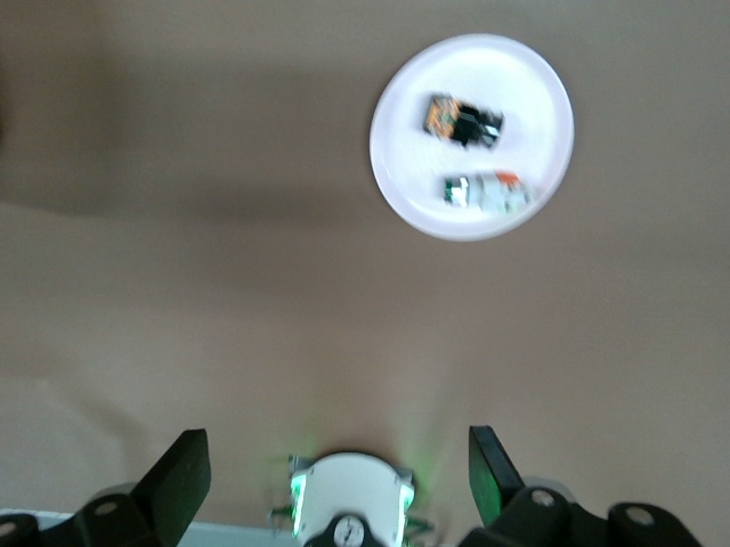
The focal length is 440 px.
TCP centering move for the white plate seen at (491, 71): Right: 4.7 inches, up: 8.3 inches
the white plate forward distance from tips along the gripper's pointing direction: 9.6 inches
